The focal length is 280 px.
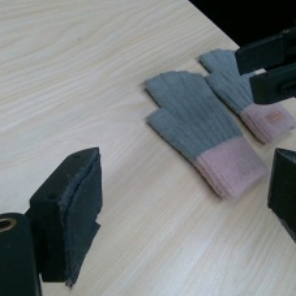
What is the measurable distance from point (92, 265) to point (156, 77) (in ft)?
0.66

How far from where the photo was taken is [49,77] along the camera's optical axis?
27.4 cm

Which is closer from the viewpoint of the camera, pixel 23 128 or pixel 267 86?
pixel 267 86

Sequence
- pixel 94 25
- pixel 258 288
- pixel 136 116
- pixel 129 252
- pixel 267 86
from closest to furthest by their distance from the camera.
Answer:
1. pixel 267 86
2. pixel 129 252
3. pixel 258 288
4. pixel 136 116
5. pixel 94 25

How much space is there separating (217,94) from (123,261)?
235 millimetres

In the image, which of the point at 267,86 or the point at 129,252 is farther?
the point at 129,252

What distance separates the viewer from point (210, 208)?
0.26 meters

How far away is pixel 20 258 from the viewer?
57mm

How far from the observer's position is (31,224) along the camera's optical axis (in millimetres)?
72

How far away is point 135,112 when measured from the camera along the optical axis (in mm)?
291

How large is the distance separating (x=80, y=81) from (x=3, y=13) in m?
0.11

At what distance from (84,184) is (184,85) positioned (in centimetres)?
26.7

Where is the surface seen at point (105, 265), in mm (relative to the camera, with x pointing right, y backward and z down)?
(-31, -204, 84)

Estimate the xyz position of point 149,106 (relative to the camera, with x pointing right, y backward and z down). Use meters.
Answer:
(0.002, -0.304, -0.045)

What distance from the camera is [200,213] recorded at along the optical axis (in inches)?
10.10

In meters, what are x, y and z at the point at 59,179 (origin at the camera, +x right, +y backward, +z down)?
(-0.025, -0.080, 0.009)

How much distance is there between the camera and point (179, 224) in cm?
24.2

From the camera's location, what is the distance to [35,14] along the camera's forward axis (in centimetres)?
31.2

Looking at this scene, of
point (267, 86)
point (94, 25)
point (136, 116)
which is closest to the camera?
point (267, 86)

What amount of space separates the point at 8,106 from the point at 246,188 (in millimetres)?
225

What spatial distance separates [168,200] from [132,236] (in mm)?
49

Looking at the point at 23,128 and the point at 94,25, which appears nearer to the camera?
the point at 23,128

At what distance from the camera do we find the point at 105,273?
7.92 inches
